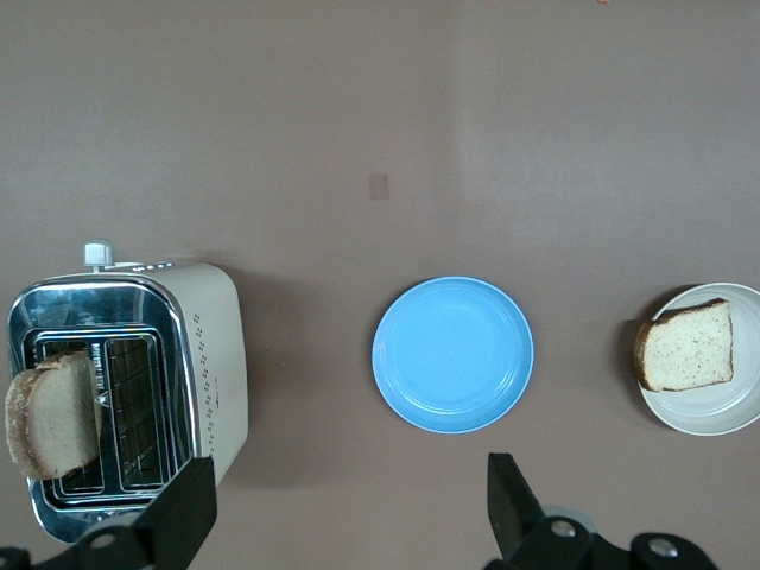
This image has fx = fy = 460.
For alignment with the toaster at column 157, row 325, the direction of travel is left.
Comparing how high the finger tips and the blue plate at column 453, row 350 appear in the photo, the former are lower.
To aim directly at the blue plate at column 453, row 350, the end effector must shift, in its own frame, down.
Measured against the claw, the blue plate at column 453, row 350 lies right.
